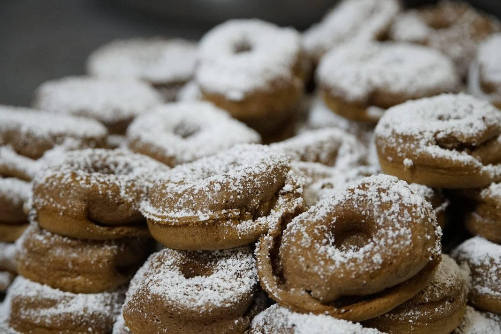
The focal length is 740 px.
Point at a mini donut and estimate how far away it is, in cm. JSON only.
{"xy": [352, 252], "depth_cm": 20.9}
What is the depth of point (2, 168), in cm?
28.5
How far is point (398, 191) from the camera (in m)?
0.214
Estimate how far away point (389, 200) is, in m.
0.212
